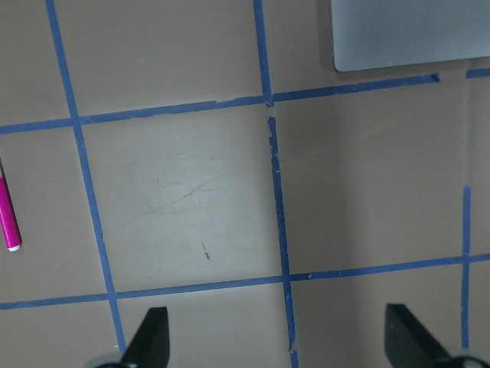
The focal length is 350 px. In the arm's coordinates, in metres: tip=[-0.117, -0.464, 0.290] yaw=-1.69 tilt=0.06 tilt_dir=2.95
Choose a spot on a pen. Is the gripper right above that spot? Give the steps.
Pen: at (8, 216)
Where the gripper would land: (259, 189)
Offset right in the picture ≈ -0.327 m
Offset up in the picture ≈ -0.028 m
Picture right, in the arm's axes = (cos(yaw), sin(yaw)) = (cos(-1.69), sin(-1.69)) = (-0.119, -0.993)
Picture up, in the arm's axes = (-sin(yaw), cos(yaw)) = (0.993, -0.119)
Move = offset right × picture right + offset up × picture up = -0.327 × (-0.119, -0.993) + (-0.028) × (0.993, -0.119) = (0.011, 0.328) m
Goal = tip + move = (-0.117, -0.464) + (0.011, 0.328) = (-0.106, -0.136) m
Length of the move = √(0.011² + 0.328²) = 0.328 m
Lined up (within 0.02 m)? 0.328 ≥ 0.02, so no
